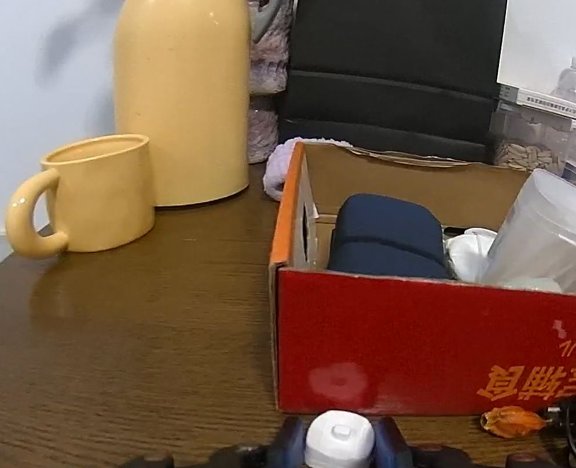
[request] What's the distance to the small white box at <340, 442> from the camera position, in centimetres? Leave out the unit.
[reply] 13.6
[request] Camera-to-tall yellow jug at <186, 77> range, in centimetres? Leave out the unit.
[reply] 36.1
[request] Let me know the depth of the red box at <513, 350>. (in centimetres) Leave out the unit.
[reply] 14.8
[request] I want the depth gap: how far behind the cloudy plastic tub at <559, 234> is the dark blue pouch at <383, 251>, in centimetres? Leave out the unit.
[reply] 4.9
[request] For this photo, is the black paper bag at <397, 43> or the brown bench at <107, 361> closer to the camera?
[reply] brown bench
[request] what depth is the yellow mug at <102, 196> at
(in centimetres) Leave out the unit.
[reply] 30.7
[request] distance camera the surface at <501, 162>
(in centimetres) Leave out the unit.
[reply] 50.3
[request] Let me know the depth of the surface at <52, 168>. (in centimetres) Leave out the unit.
[reply] 29.1
